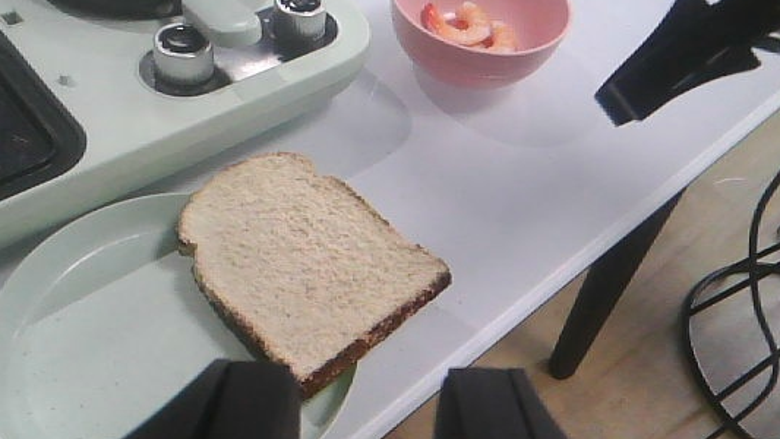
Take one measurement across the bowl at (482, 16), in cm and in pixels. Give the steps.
Physical span: about 13.2 cm
Opposite edges: (392, 16), (570, 16)
Span in pixels = 570 - 392 = 178 px
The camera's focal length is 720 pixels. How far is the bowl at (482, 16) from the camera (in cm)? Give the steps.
Distance = focal length * physical span / span in pixels = 720 * 13.2 / 178 = 53.4 cm
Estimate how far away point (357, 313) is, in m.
0.372
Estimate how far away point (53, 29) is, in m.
0.427
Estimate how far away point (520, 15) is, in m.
0.564
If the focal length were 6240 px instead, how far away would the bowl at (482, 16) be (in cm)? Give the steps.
Distance = focal length * physical span / span in pixels = 6240 * 13.2 / 178 = 462.7 cm
